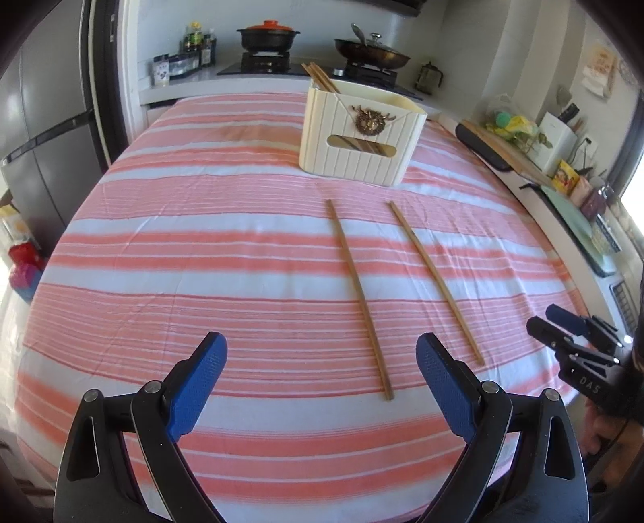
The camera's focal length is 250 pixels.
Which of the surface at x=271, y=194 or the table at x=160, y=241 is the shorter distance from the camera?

the table at x=160, y=241

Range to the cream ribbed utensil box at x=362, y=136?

~0.288 metres

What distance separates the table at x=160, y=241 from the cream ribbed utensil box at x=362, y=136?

~0.272 metres

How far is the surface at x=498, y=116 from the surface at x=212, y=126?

~1.007 metres

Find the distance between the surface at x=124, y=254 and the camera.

~0.204 metres

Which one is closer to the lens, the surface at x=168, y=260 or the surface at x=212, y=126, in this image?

the surface at x=168, y=260

